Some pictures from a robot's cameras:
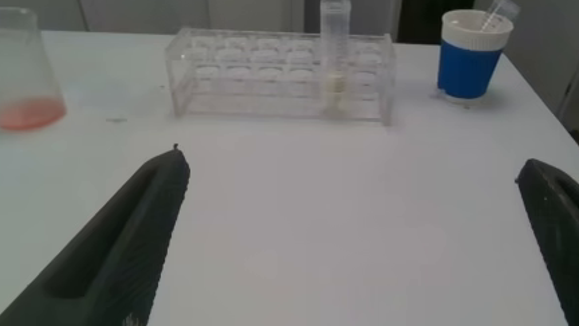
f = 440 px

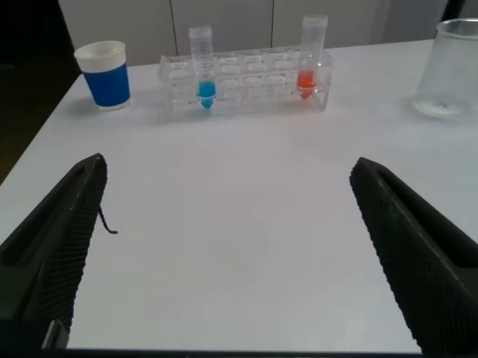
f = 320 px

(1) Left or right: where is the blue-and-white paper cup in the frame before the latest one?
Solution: right
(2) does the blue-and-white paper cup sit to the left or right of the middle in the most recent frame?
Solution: left
